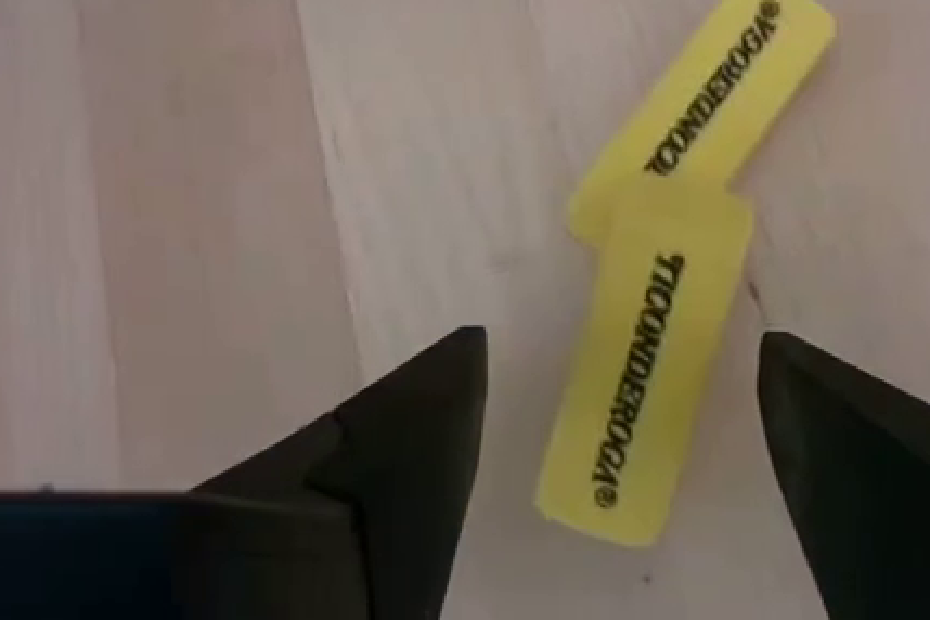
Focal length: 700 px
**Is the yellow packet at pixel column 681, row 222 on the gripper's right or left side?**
Right.

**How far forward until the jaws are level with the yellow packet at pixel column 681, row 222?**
About 16 mm.

